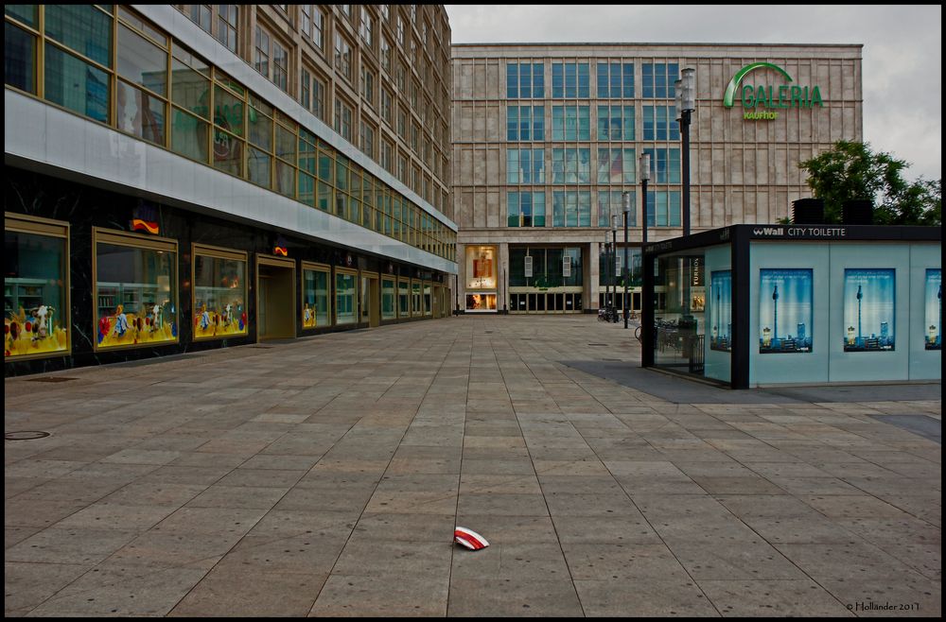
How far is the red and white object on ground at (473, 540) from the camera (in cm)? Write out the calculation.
Edges: (454, 530), (488, 547)
Actual size ≈ 27.8 cm
Apparent size = √((488 − 454)² + (547 − 530)²) = 38 px
Focal length ≈ 650 px
Distance from the camera = focal length × actual size ÷ apparent size = 650 × 27.8 ÷ 38 = 475.5 cm
